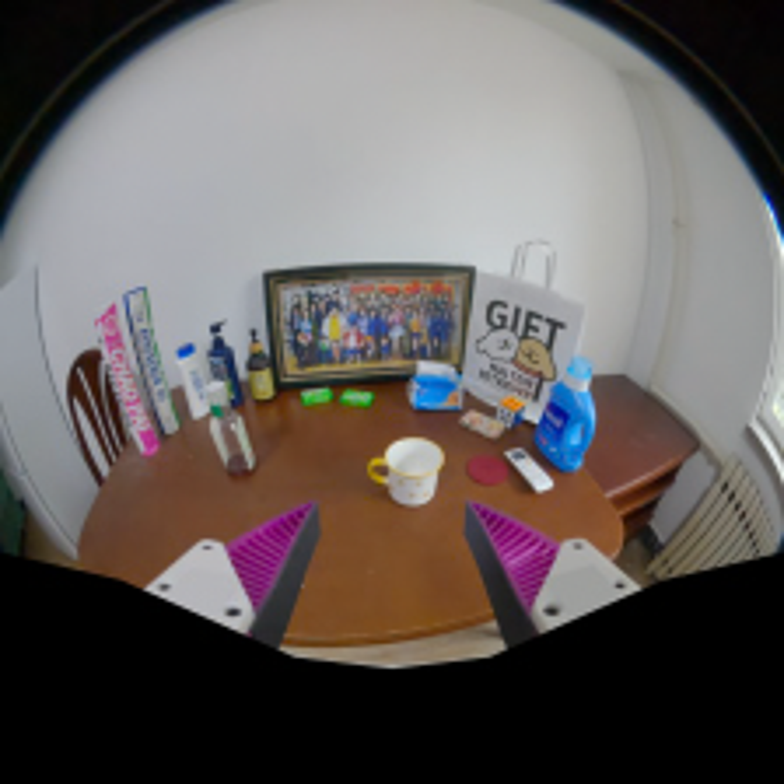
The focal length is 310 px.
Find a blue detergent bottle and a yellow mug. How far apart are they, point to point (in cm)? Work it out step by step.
Blue detergent bottle: at (568, 425), depth ≈ 56.1 cm
Yellow mug: at (411, 463), depth ≈ 55.6 cm
Gap across the image ≈ 33.8 cm
Depth gap = 56.1 - 55.6 = 0.5 cm
Straight-line distance = sqrt(gap across the image^2 + depth gap^2) = sqrt(33.8^2 + 0.5^2) = 33.8 cm
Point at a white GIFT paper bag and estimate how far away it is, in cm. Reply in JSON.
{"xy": [523, 337], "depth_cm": 68.8}
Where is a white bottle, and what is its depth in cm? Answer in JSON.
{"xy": [194, 383], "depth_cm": 67.3}
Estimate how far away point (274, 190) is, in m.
0.658
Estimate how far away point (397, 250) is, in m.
0.816
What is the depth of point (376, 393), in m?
0.857
